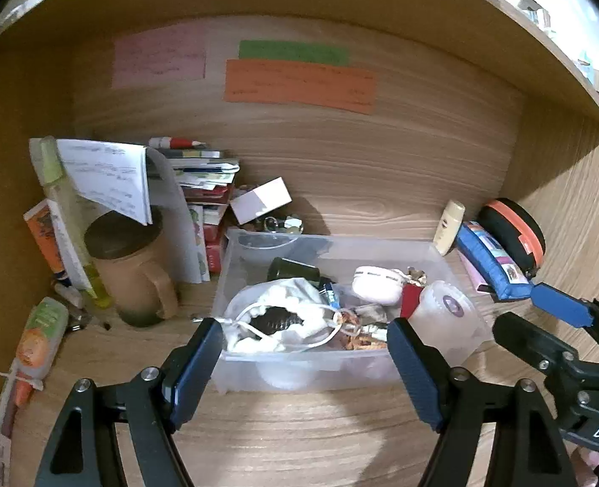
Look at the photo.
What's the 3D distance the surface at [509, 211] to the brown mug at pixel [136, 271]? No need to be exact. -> Roughly 21 inches
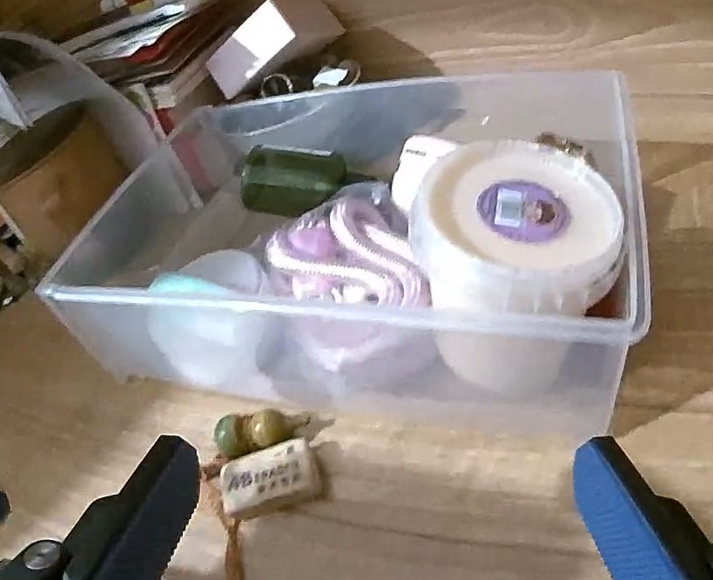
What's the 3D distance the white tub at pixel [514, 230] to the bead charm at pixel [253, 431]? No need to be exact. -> Roughly 5 inches
